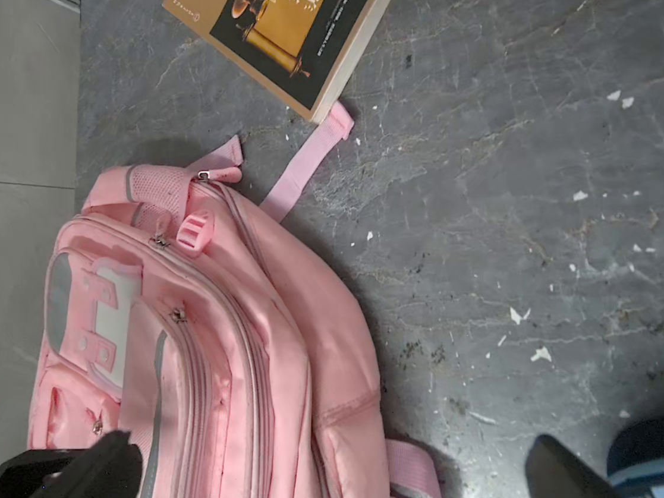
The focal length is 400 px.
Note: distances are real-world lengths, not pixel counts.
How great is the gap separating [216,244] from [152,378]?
102mm

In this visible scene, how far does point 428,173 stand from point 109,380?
0.352 m

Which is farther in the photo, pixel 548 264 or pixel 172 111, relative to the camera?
pixel 172 111

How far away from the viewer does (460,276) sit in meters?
0.267

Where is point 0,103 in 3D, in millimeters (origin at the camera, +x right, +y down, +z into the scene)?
(-467, -194, 552)

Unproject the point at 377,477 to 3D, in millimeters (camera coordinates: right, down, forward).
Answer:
(28, 132, 258)

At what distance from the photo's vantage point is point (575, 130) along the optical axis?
22.7 centimetres

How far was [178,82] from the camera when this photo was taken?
0.430 metres

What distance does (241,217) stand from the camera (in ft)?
1.066

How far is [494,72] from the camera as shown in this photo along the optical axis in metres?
0.249

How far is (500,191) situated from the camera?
0.251 m

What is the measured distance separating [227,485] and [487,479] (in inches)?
6.66

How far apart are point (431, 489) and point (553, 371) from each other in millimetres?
108

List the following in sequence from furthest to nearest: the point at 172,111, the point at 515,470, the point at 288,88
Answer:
1. the point at 172,111
2. the point at 288,88
3. the point at 515,470

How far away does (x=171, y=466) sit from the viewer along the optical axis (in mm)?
266

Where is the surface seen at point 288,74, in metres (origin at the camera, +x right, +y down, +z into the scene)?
(-0.036, -0.135, 0.322)

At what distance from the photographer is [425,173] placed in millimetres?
278

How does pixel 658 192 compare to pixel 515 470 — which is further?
pixel 515 470

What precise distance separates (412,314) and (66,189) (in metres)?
0.601

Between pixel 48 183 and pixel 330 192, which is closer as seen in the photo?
pixel 330 192

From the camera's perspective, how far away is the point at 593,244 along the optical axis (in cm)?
22.5

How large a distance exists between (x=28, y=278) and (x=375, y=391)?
59.0cm

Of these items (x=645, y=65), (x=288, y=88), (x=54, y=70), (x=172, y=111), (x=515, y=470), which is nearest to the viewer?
(x=645, y=65)
